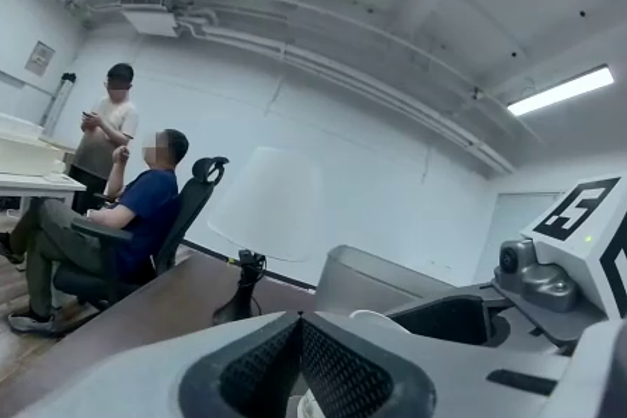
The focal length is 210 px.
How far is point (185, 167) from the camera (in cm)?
263.1
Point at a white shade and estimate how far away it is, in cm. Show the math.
Position in the image: (267, 211)
Edge pixels: (255, 251), (288, 152)
Size in the image = √((288 − 255)² + (251 − 152)²) = 104 px
Physical size ≈ 16.9 cm
Distance from the camera = focal length × physical size / size in the image = 210 × 16.9 / 104 = 34.1 cm
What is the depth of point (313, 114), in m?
2.741
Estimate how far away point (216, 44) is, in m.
2.639
